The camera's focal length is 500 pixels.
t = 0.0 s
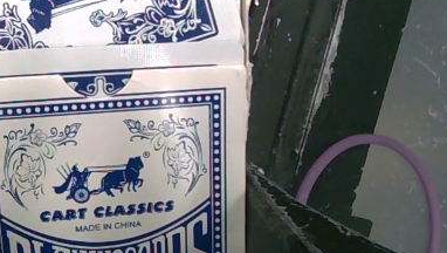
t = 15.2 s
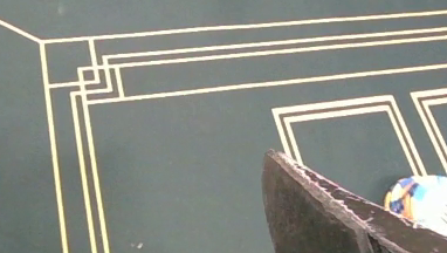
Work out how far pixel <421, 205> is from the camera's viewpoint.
About 268 millimetres from the camera.
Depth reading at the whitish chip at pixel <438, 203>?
Around 271 millimetres.
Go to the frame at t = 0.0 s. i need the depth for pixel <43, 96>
Its depth is about 100 millimetres.
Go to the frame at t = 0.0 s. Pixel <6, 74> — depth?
98 millimetres.
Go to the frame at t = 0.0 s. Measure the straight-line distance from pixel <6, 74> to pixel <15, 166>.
20 millimetres or so.
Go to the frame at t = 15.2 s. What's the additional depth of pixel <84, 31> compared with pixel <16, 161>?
39 millimetres behind.
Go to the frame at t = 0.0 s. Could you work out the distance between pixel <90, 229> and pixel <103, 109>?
My estimate is 26 millimetres.
